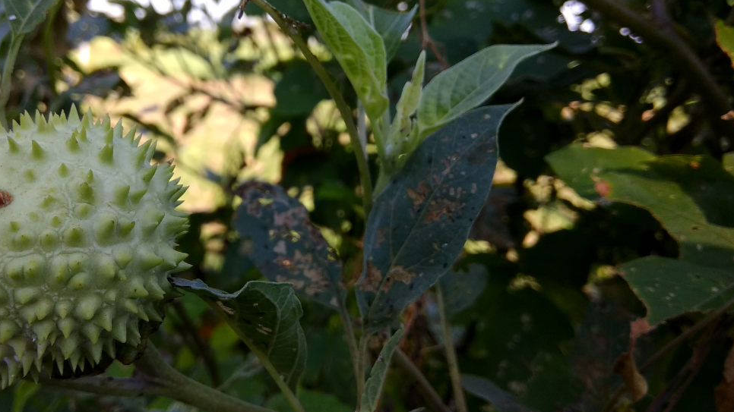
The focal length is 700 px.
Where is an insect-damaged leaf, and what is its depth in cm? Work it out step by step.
Pixel: (427, 213)
Edges: (365, 326), (489, 106)
Apparent size = sqrt((489 - 365)^2 + (326 - 106)^2) = 253 px
Physical size: about 4.3 cm
Depth = focal length * physical size / apparent size = 700 * 4.3 / 253 = 11.9 cm
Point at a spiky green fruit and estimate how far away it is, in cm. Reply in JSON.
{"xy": [39, 246], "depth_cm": 10.1}
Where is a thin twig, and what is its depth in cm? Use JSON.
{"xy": [331, 90], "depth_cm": 11.6}
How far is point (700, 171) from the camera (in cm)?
13.6
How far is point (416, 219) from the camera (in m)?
0.12
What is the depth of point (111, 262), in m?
0.10
